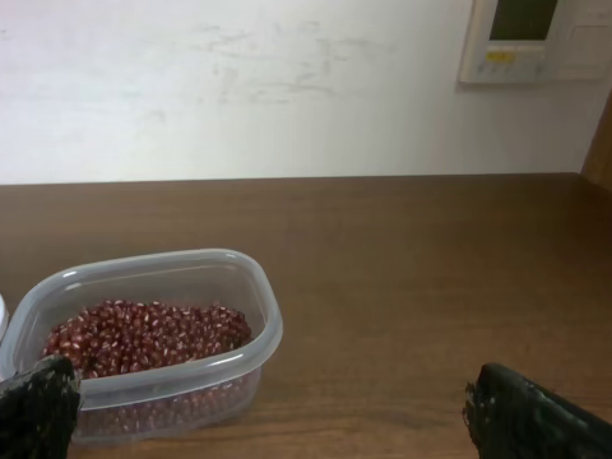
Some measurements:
For the point at [296, 177] and the point at [230, 265], how much farther from the camera is the first? [millimetres]
Answer:
329 mm.
How far does the point at [566, 89] lie from the point of view of this shot? [millimetres]
Answer:
633 mm.
What is the distance between the camera and the point at [160, 75]? [millimetres]
Answer:
532 mm.
How far away does the point at [371, 403] sit from the point where this was shot? [millimetres]
Answer:
291 mm.
Please report the distance between the lens and the point at [230, 292]. [millimetres]
Answer:
314 mm.
What's the z-distance of the point at [393, 384] from the camera? [millimetres]
Answer:
306 mm.
What distance is there between the point at [296, 177] and the point at [371, 403]? [millimetres]
Answer:
402 mm.
